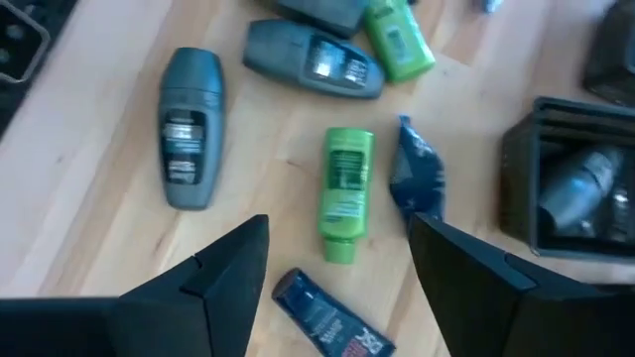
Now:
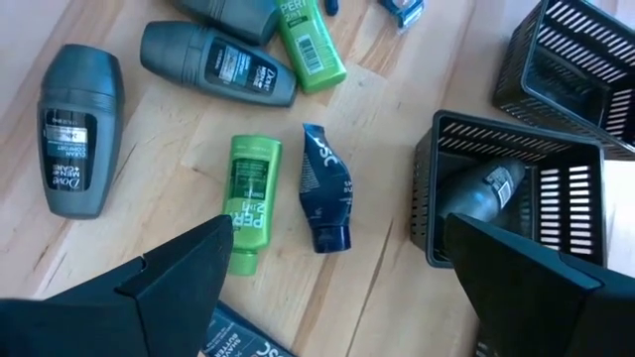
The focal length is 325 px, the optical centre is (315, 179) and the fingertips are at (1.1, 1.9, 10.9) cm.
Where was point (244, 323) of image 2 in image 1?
[344, 310]
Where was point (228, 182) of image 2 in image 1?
[326, 174]
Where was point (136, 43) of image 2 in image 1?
[233, 42]
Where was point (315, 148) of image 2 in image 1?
[410, 139]
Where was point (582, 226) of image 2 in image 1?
out of view
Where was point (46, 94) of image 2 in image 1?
[164, 96]
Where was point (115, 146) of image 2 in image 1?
[221, 141]
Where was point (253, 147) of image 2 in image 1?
[349, 139]
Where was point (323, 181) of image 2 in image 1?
[416, 172]
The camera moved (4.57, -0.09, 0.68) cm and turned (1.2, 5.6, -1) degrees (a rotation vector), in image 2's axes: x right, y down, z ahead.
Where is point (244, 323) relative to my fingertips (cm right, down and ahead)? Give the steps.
Match in image 1: (344, 310)
Lens distortion: small
Without the rotation = (344, 310) rotated by (-1.2, -5.6, 1) degrees = (310, 318)
Parallax in x = 310 - 244 = 66 px
Pixels from centre = 310 - 315 = -5 px
Depth = (focal length * move right - pixels from centre * move ahead) / parallax = (325 * 4.57 - (-5) * 0.68) / 66 = (1485.25 - (-3.4)) / 66 = 1488.65 / 66 = 22.6 cm
Right of the camera ≈ -5.0 cm
Down from the camera ≈ 10.2 cm
Offset = (right, down, depth) - fingertips = (-5.0, 10.2, 22.6) - (1.1, 1.9, 10.9) = (-6.1, 8.3, 11.7) cm
Between the fingers? no
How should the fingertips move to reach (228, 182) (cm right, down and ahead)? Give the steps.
Match in image 1: (326, 174)
Lens distortion: small
Without the rotation = (326, 174) rotated by (-1.2, -5.6, 1) degrees = (294, 181)
Parallax in x = 294 - 228 = 66 px
Pixels from centre = 294 - 315 = -21 px
Depth = (focal length * move right - pixels from centre * move ahead) / parallax = (325 * 4.57 - (-21) * 0.68) / 66 = (1485.25 - (-14.28)) / 66 = 1499.53 / 66 = 22.7 cm
Right of the camera = (x - centre x) * depth / focal length = (228 - 315) * 22.7 / 325 = -6.1 cm
Down from the camera = (y - centre y) * depth / focal length = (182 - 179) * 22.7 / 325 = 0.2 cm
Offset = (right, down, depth) - fingertips = (-6.1, 0.2, 22.7) - (1.1, 1.9, 10.9) = (-7.2, -1.7, 11.8) cm
Between the fingers? no
